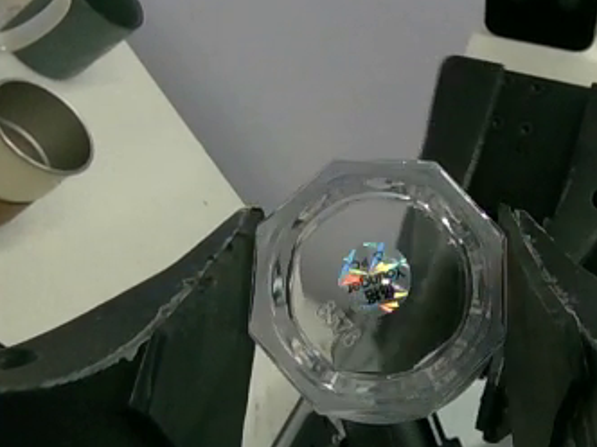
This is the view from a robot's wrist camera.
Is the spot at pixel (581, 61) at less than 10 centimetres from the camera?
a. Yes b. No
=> b
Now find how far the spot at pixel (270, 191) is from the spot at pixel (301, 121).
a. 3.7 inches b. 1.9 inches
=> a
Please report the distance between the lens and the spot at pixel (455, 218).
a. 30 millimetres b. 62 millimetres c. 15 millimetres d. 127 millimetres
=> d
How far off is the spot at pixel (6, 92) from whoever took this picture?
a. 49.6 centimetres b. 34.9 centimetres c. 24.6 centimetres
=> a
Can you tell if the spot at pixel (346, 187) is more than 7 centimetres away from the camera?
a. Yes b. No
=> a
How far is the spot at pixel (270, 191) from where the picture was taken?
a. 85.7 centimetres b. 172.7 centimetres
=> a
